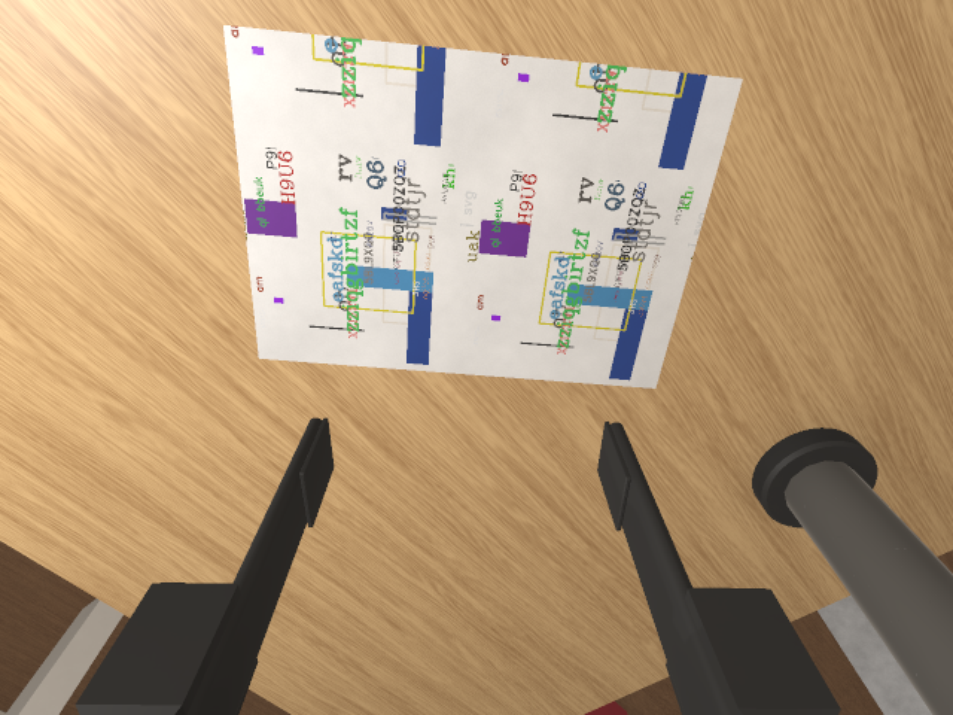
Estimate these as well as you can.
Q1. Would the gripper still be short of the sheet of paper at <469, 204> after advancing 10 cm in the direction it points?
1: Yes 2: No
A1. 1

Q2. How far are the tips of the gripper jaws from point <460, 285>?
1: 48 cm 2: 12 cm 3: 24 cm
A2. 3

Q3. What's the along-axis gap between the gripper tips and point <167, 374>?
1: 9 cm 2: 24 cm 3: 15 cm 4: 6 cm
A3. 2

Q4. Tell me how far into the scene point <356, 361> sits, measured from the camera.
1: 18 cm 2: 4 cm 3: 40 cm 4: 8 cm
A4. 3

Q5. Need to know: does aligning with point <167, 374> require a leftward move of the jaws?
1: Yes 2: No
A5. 1

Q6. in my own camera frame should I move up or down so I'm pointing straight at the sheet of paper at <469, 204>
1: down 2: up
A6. 2

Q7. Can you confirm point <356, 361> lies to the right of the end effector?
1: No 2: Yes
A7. 1

